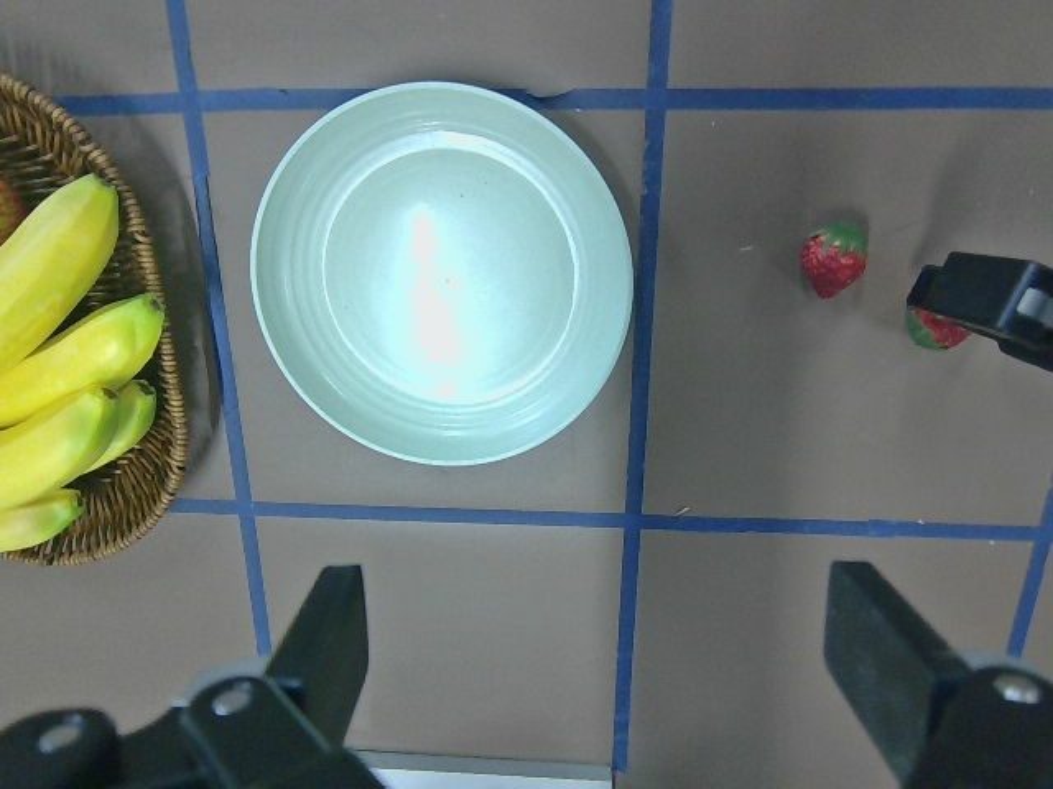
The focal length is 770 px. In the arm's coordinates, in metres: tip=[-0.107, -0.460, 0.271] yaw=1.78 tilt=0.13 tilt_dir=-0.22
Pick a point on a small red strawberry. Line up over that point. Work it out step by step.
Small red strawberry: at (834, 250)
Where the gripper would land: (597, 309)
Gap right in the picture ≈ 0.115 m
Gap up in the picture ≈ 0.030 m
Picture right, in the arm's axes = (cos(yaw), sin(yaw)) = (cos(1.78), sin(1.78)) = (-0.208, 0.978)
Picture up, in the arm's axes = (-sin(yaw), cos(yaw)) = (-0.978, -0.208)
Move = gap right × picture right + gap up × picture up = 0.115 × (-0.208, 0.978) + 0.030 × (-0.978, -0.208) = (-0.053, 0.106) m
New position = tip + move = (-0.107, -0.460) + (-0.053, 0.106) = (-0.160, -0.354) m
Distance to move = √((-0.053)² + 0.106²) = 0.119 m
Lined up to begin with (within 0.02 m)? 0.119 ≥ 0.02, so no
